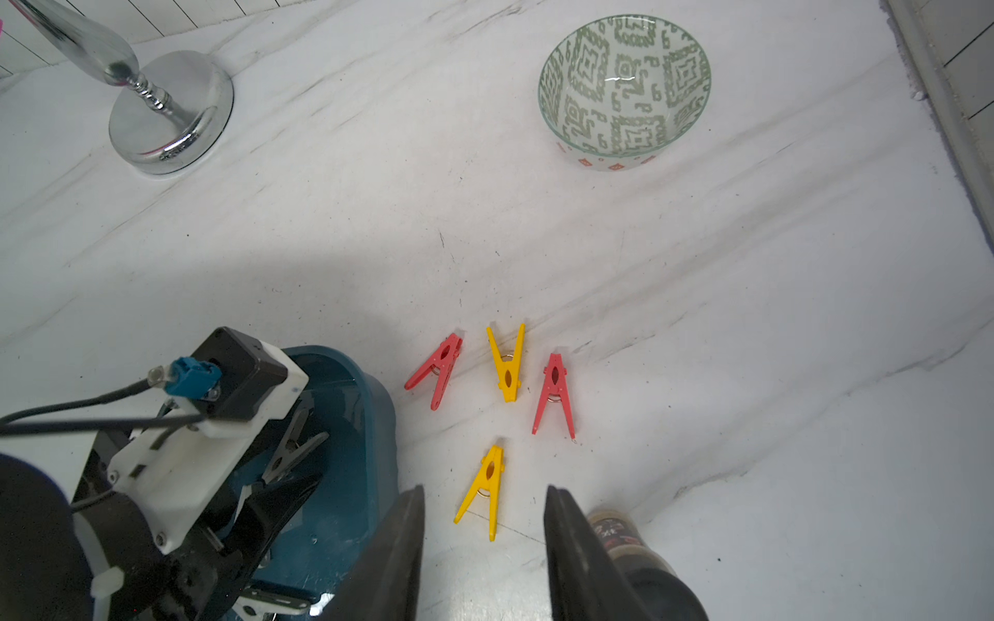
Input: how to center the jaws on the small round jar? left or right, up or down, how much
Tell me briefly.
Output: 72 millimeters to the right and 106 millimeters down, roughly.
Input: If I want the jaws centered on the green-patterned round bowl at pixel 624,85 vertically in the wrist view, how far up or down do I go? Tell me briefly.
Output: Should be 116 millimeters up.
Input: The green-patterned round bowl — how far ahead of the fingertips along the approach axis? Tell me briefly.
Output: The green-patterned round bowl: 286 millimeters.
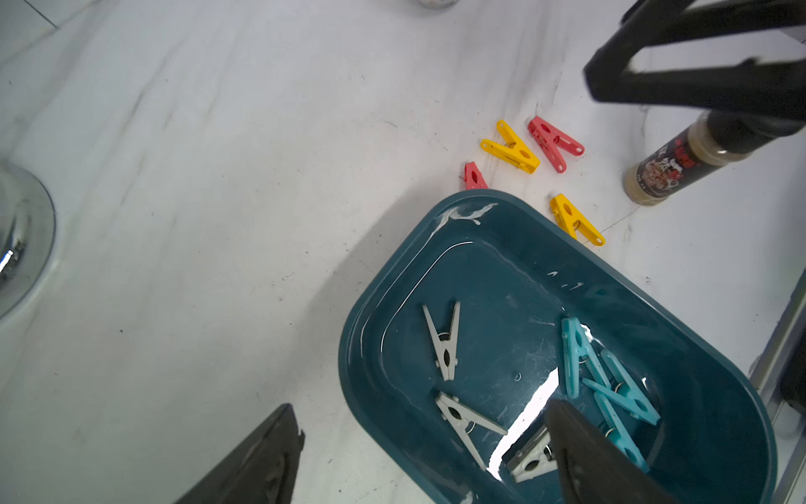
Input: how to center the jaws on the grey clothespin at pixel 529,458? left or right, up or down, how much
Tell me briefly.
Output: 83 millimeters to the right and 125 millimeters down, roughly.
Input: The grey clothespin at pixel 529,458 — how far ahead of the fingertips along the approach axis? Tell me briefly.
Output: The grey clothespin at pixel 529,458: 55 millimeters.
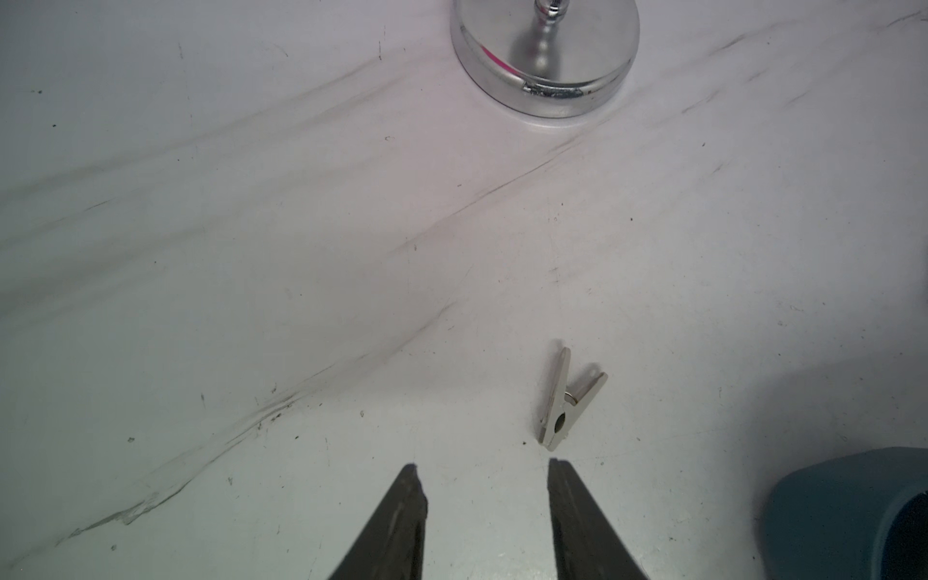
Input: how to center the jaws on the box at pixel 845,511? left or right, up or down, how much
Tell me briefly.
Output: 182 millimeters to the right and 76 millimeters down, roughly.
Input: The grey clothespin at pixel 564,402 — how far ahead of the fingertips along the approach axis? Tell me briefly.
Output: The grey clothespin at pixel 564,402: 83 millimeters.
